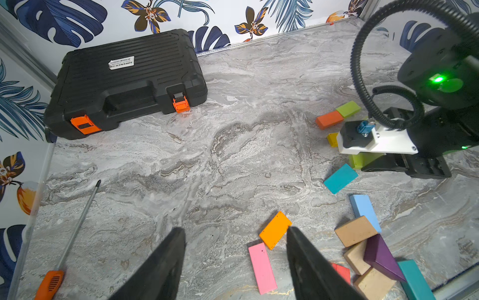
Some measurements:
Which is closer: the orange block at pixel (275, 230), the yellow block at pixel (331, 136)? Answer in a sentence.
The orange block is nearer the lens.
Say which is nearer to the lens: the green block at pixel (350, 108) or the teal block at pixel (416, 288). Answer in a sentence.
That would be the teal block.
